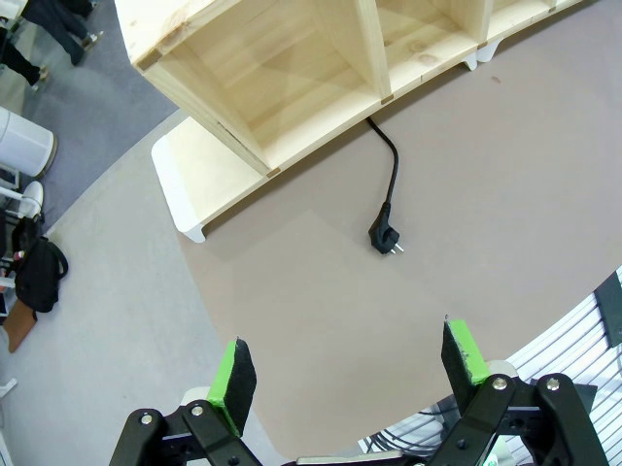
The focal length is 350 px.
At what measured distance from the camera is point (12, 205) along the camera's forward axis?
2.025 metres

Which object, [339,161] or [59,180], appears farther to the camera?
[59,180]

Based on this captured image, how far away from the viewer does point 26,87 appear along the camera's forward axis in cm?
251.2

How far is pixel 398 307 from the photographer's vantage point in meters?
0.473

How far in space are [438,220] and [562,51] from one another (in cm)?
41.6

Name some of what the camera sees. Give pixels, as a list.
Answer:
- cable (395, 170)

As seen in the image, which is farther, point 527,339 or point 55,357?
point 55,357

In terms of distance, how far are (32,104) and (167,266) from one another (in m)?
2.517

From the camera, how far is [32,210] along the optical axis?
1951 mm

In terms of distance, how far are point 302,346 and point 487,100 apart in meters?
0.480

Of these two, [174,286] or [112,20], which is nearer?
[174,286]

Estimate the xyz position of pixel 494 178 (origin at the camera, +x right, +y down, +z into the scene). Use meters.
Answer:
(0.268, -0.088, 0.463)

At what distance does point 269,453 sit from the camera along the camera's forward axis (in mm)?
1195

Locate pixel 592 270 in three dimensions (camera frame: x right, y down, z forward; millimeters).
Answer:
(411, 47, 396)

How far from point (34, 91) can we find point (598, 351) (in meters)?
4.074

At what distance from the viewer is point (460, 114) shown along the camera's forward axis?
494 mm

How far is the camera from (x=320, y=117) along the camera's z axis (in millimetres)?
476

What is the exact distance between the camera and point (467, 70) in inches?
19.73
